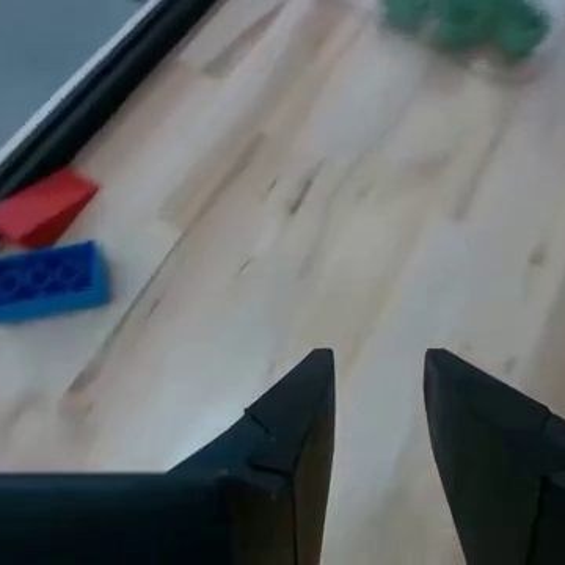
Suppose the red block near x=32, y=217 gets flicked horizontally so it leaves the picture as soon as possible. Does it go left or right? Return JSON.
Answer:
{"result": "left"}
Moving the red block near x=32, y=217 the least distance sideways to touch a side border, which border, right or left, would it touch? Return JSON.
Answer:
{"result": "left"}
